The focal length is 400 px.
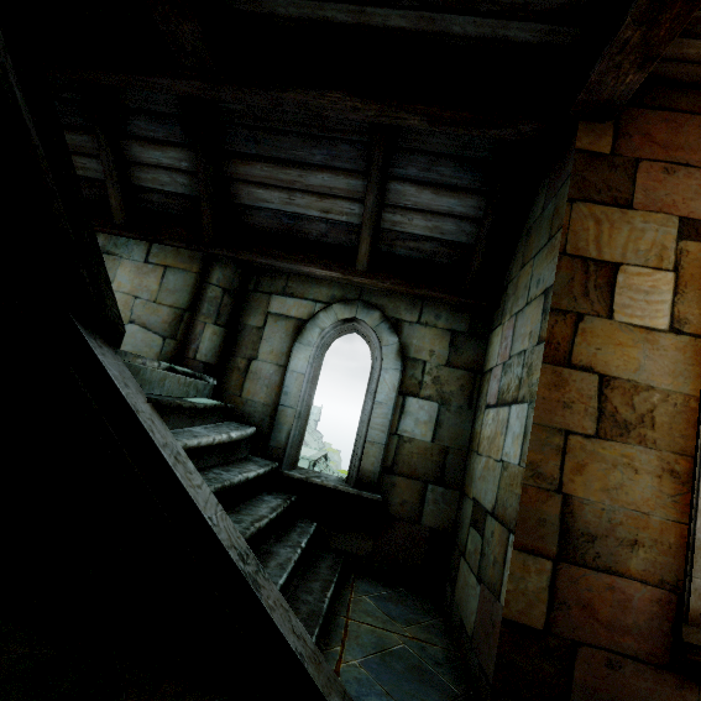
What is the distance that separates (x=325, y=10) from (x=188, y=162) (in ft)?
7.12

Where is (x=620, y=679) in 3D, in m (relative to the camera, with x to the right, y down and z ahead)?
(1.63, 2.00, 2.47)

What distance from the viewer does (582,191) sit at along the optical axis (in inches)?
119

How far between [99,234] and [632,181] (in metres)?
5.68

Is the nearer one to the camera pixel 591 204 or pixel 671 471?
pixel 671 471

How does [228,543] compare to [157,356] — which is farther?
[157,356]

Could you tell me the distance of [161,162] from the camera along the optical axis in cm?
447

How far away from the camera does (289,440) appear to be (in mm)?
4547

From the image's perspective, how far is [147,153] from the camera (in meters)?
4.44

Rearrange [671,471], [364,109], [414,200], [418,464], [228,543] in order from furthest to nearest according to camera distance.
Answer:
1. [418,464]
2. [414,200]
3. [364,109]
4. [671,471]
5. [228,543]

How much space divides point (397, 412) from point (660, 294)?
2.64m

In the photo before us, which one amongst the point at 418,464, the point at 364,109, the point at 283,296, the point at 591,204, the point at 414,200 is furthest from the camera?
the point at 283,296

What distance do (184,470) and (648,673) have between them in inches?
123

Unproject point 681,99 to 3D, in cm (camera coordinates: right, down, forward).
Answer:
(254, -193, 309)

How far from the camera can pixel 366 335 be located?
15.9ft

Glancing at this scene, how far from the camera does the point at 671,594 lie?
2.52 meters

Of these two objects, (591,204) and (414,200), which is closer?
(591,204)

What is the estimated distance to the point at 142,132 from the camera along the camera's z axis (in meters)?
4.31

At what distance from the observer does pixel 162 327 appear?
15.4ft

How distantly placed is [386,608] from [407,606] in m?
0.28

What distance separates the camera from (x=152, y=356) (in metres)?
4.64

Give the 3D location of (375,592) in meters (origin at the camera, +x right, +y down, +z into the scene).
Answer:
(0.23, 2.41, 3.98)

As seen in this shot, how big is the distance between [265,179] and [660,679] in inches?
203
